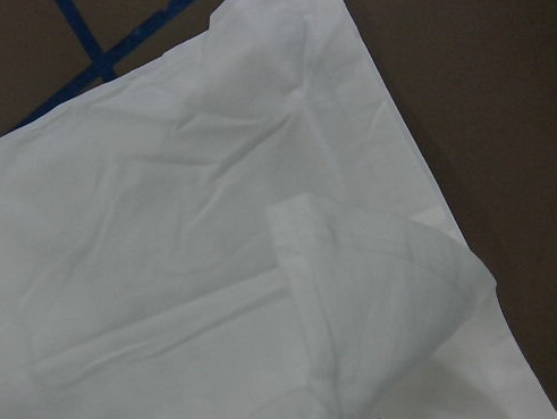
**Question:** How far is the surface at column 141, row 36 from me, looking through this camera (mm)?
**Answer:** Approximately 325 mm.

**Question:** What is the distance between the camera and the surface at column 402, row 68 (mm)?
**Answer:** I'd say 288 mm.

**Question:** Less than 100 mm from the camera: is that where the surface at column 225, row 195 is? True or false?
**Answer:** false

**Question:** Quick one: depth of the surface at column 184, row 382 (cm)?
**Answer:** It's 32.3 cm away.

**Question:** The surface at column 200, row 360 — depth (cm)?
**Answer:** I'd estimate 32.0 cm.

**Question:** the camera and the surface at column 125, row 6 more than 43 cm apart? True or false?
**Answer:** false

